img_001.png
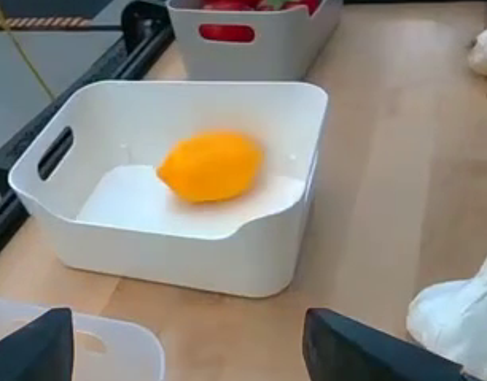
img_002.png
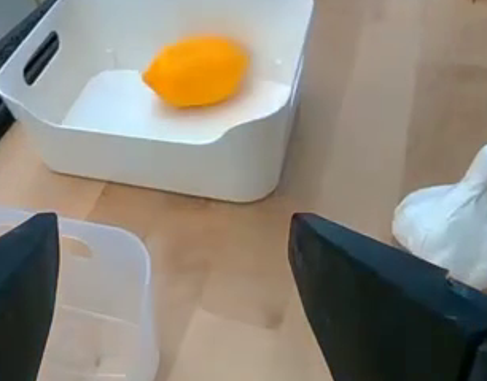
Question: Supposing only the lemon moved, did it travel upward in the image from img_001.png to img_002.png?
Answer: Yes.

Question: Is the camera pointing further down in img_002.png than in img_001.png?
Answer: Yes.

